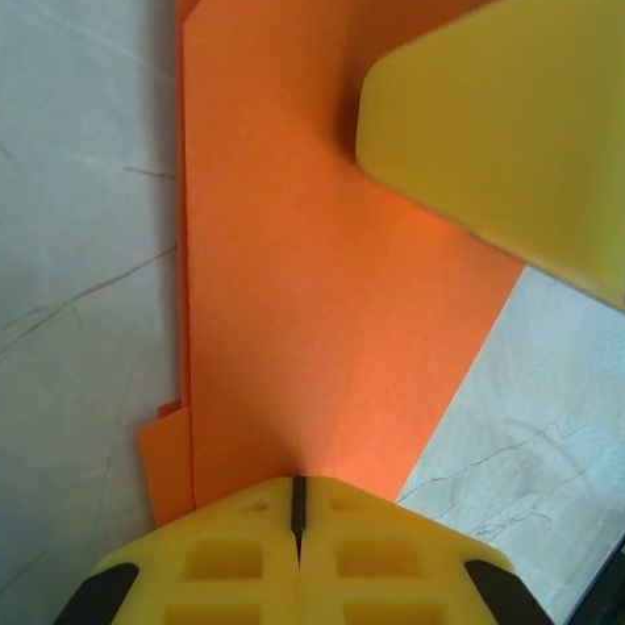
Only counting the approach direction, the sheet seen at (301, 283) is forward of the fingertip plane by 6 mm.
You point straight at the sheet seen at (301, 283) after moving 0 mm to the right and 41 mm up.
